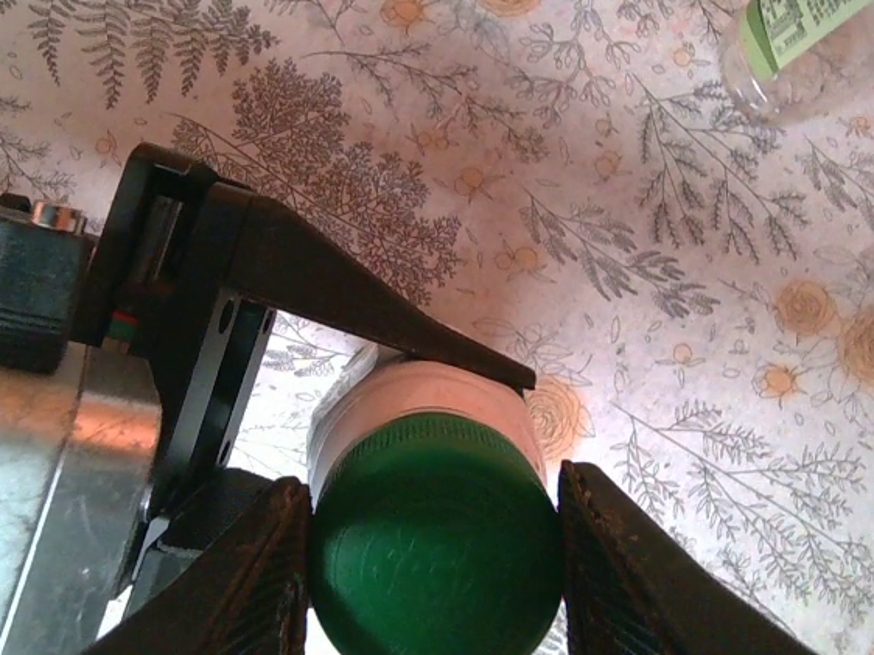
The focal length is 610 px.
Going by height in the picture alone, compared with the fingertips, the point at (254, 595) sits lower.
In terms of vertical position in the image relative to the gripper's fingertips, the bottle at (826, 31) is further up.
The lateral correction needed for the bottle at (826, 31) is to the right.
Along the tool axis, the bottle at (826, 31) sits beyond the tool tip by 17.8 centimeters.
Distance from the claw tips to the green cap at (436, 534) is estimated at 0.9 centimeters.
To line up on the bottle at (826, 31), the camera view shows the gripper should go up.
